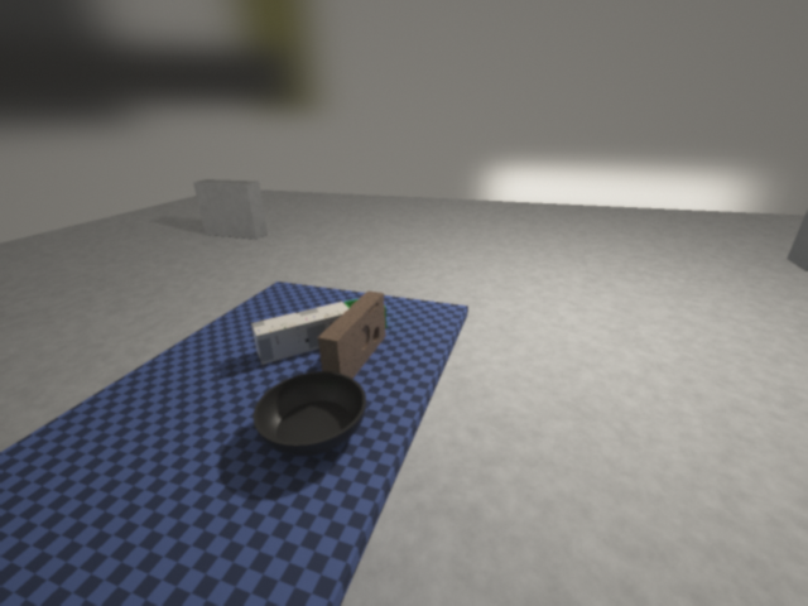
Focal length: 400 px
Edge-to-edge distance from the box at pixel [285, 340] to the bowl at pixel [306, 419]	14.2 centimetres
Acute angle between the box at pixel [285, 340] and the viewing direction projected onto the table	62 deg
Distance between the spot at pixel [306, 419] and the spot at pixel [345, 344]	13.9 centimetres
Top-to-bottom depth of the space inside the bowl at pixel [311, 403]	4.2 centimetres
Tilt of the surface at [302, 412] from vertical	89 deg
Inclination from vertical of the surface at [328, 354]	0 deg
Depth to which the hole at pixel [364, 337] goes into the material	0.5 centimetres
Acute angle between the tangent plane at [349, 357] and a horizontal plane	90 deg
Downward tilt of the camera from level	26 deg
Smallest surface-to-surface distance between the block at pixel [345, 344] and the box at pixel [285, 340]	2.7 centimetres
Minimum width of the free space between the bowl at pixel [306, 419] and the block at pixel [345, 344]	1.0 centimetres
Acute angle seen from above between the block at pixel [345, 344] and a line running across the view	70 deg
